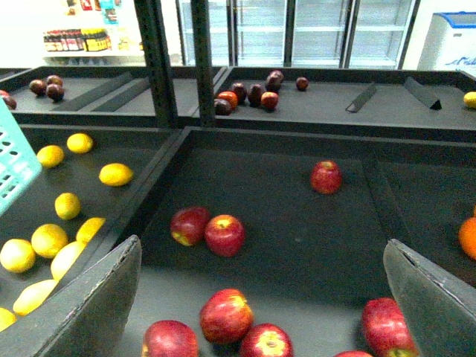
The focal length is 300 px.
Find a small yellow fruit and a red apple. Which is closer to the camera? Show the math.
Small yellow fruit: pixel (114, 174), depth ≈ 81.6 cm
Red apple: pixel (227, 317), depth ≈ 44.0 cm
Compare the depths: 44.0 < 81.6
Answer: red apple
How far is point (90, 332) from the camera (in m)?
0.071
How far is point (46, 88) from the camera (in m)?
1.408
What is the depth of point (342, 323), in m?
0.489
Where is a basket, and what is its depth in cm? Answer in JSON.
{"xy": [20, 166], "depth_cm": 51.4}
